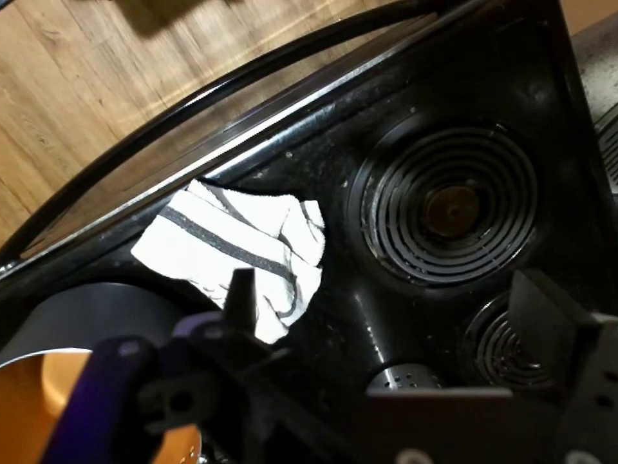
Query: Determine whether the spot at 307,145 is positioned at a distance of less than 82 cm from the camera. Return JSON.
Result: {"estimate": true}
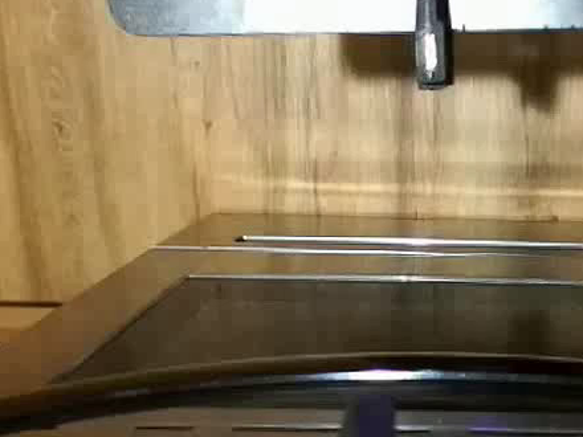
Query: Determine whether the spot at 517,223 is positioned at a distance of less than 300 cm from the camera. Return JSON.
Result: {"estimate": true}
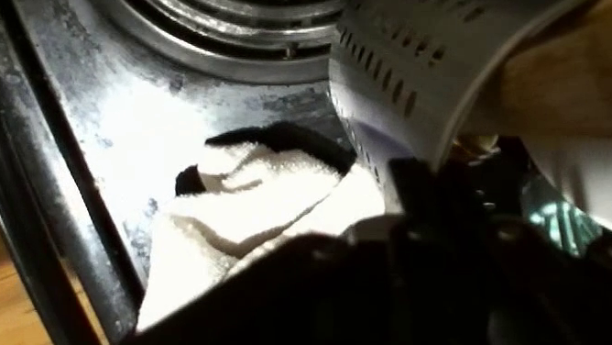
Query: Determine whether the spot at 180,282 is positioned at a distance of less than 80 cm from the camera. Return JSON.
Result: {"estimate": true}
